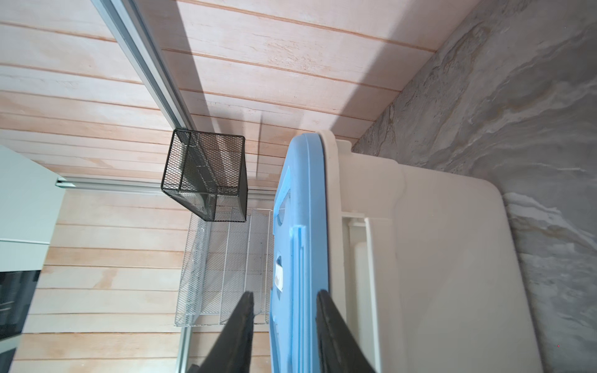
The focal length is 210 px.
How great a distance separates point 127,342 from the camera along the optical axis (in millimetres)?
666

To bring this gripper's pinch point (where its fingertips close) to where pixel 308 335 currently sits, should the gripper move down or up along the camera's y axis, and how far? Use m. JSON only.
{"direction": "down", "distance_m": 0.028}

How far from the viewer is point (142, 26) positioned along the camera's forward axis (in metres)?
0.229

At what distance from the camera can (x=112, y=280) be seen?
0.709 m

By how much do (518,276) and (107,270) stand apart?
3.236 ft

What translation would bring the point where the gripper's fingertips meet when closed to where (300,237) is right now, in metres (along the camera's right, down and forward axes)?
(0.012, -0.017, 0.042)

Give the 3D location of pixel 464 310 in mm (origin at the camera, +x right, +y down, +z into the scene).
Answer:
(122, 81, 140)

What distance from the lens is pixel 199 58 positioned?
308mm

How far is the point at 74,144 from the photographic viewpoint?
562mm

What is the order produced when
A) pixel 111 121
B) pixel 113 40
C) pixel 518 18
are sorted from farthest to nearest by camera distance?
1. pixel 111 121
2. pixel 113 40
3. pixel 518 18

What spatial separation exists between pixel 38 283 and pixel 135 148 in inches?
22.73

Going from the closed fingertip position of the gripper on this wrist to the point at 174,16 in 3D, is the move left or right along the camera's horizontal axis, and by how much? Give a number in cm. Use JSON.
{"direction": "left", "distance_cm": 13.2}

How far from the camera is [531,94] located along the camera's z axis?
17.0 cm

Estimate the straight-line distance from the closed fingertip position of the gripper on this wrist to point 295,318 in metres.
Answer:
0.055

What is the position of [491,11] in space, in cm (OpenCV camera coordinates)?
(20.5, -15.7, 20.4)

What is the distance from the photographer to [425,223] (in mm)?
154

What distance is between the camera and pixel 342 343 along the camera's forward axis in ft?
0.209

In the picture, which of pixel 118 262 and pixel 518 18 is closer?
pixel 518 18

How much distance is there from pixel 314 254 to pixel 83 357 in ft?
3.111

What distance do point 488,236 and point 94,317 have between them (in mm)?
1000

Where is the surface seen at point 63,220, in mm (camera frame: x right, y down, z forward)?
(-784, 124, 740)

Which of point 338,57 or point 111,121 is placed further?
point 111,121

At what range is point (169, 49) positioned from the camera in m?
0.296

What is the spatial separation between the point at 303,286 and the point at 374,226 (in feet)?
0.172

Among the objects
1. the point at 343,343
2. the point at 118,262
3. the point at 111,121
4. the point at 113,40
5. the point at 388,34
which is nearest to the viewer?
the point at 343,343

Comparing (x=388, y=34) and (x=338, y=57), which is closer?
(x=388, y=34)

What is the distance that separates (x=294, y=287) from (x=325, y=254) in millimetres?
43
